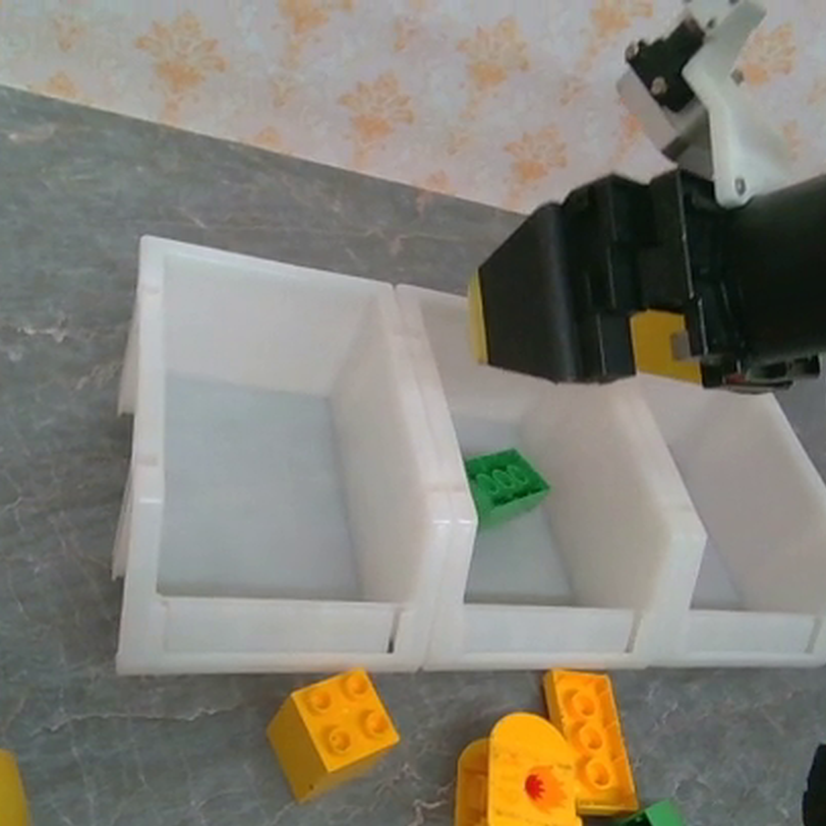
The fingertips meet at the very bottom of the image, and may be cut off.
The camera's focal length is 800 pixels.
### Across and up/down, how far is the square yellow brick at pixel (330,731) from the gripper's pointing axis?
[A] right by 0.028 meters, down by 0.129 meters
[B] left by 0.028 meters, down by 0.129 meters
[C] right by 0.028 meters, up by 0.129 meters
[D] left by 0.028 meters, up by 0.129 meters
B

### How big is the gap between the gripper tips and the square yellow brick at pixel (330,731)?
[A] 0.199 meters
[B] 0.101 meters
A

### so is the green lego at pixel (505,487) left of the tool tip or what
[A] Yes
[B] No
B

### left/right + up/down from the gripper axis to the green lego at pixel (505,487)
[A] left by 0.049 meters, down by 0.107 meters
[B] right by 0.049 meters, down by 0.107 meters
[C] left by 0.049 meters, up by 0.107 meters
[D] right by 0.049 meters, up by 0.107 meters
B

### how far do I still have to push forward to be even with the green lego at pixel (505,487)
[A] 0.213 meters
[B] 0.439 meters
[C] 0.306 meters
C

